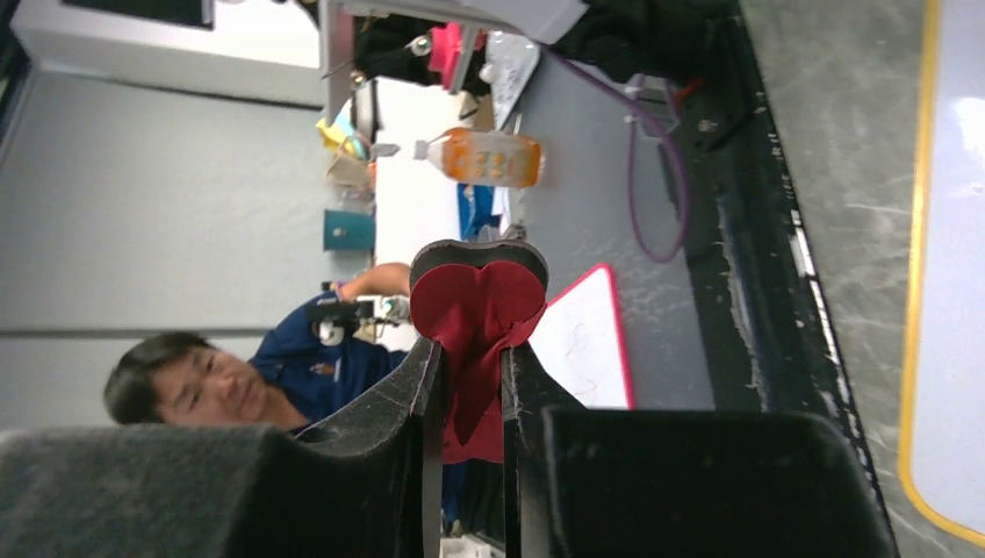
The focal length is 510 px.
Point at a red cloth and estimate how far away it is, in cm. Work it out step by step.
Location: (476, 307)
Opposite edges: (477, 269), (481, 458)
Size in the image = √((481 − 477)² + (458 − 269)²) = 189 px
True size ≈ 5.2 cm
Depth = focal length × true size / size in the image = 510 × 5.2 / 189 = 14.0 cm
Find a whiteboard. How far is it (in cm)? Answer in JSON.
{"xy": [576, 340], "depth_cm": 65.5}
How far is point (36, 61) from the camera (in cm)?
266.4
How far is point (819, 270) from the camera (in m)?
0.335
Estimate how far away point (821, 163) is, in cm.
33.7
